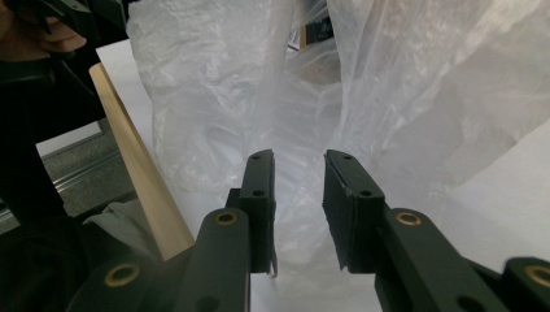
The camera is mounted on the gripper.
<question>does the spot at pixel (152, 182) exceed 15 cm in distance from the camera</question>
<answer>yep</answer>
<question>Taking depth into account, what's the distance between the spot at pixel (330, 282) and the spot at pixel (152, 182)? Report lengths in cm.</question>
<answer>19.1 cm</answer>
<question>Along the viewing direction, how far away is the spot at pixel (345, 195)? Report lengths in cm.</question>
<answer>8.0 cm</answer>
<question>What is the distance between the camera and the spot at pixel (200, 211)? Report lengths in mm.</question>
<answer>235 mm</answer>
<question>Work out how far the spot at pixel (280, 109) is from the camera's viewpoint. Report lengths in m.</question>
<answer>0.316 m</answer>
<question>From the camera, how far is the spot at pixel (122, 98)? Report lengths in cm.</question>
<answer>38.9 cm</answer>
